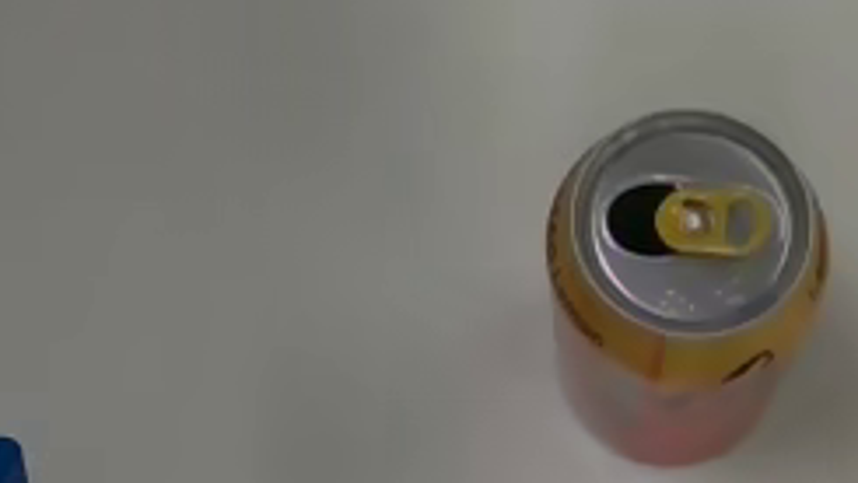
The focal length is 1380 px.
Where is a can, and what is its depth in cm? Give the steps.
Location: (677, 278)
Edges: (555, 288), (821, 288)
Size in pixels = 821 - 555 = 266 px
True size: about 6.0 cm
Depth = focal length * true size / size in pixels = 1380 * 6.0 / 266 = 31.1 cm
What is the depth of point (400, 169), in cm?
44.7
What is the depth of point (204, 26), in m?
0.47
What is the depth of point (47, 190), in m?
0.44
